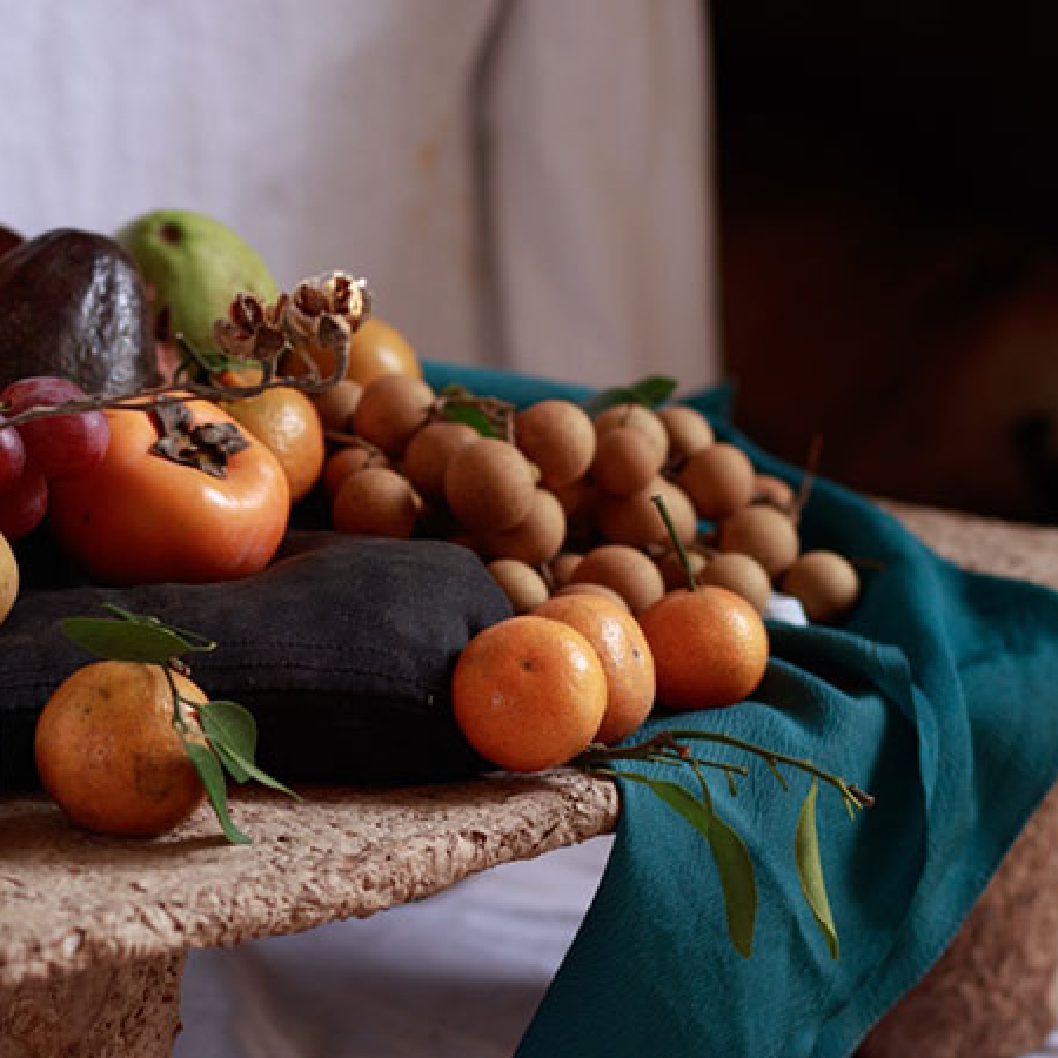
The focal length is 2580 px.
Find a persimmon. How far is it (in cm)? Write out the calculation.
Location: (172, 506)
Opposite edges: (48, 516), (288, 499)
Size in the image = √((288 − 48)² + (516 − 499)²) = 241 px
True size ≈ 7.6 cm
Distance from the camera = focal length × true size ÷ size in the image = 2580 × 7.6 ÷ 241 = 81.4 cm
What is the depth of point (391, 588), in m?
0.787
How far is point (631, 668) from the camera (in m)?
0.783
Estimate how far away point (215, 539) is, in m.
0.814
